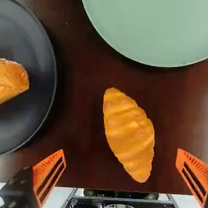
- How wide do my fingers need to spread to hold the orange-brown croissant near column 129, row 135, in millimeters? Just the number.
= 67
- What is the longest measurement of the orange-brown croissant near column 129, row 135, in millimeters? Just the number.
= 122
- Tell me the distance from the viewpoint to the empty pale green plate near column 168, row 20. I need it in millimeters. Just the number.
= 213
